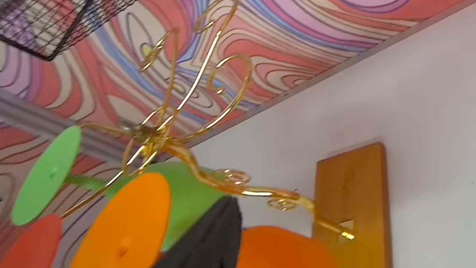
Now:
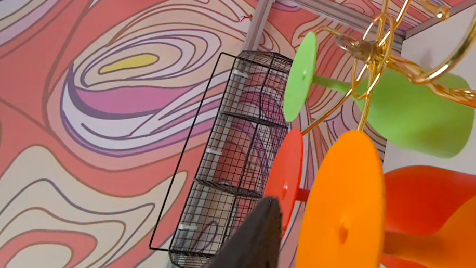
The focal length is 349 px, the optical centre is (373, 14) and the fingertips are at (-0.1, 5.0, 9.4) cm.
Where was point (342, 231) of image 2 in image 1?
[121, 250]
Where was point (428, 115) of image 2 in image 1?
[188, 205]
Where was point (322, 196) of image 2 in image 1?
[102, 231]
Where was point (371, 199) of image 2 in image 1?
[154, 219]
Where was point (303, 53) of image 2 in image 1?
[57, 147]
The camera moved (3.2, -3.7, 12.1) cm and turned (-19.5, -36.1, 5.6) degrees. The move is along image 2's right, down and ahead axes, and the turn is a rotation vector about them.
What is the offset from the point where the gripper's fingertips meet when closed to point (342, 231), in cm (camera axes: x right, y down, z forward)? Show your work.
Same point in image 1: (121, 250)
Lens distortion: small
Corrected for the turn = (121, 250) rotated by (19.5, 36.1, -5.6) degrees = (401, 86)
Shift in y = 86 - 231 = -145 px
Pixels from centre = 86 - 14 = 72 px
Depth = (focal length · move down - pixels from centre · move ahead) / shift = (349 · (-3.7) - 72 · 12.1) / (-145) = (-1291.3 - 871.2) / (-145) = -2162.5 / (-145) = 14.9 cm
Right of the camera ≈ -1.3 cm
Down from the camera ≈ 8.6 cm
Offset = (right, down, depth) - fingertips = (-1.3, 8.6, 14.9) - (-0.1, 5.0, 9.4) = (-1.2, 3.6, 5.5) cm
Is that point where the fingertips would close? no
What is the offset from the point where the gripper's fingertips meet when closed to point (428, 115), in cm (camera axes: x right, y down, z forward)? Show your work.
Same point in image 1: (188, 205)
Lens distortion: small, but non-square pixels can throw off triangulation
Estimated depth ≈ 32.3 cm
Right of the camera ≈ 5.1 cm
Down from the camera ≈ 8.7 cm
Offset = (right, down, depth) - fingertips = (5.1, 8.7, 32.3) - (-0.1, 5.0, 9.4) = (5.2, 3.7, 22.9) cm
Is that point where the fingertips would close? no
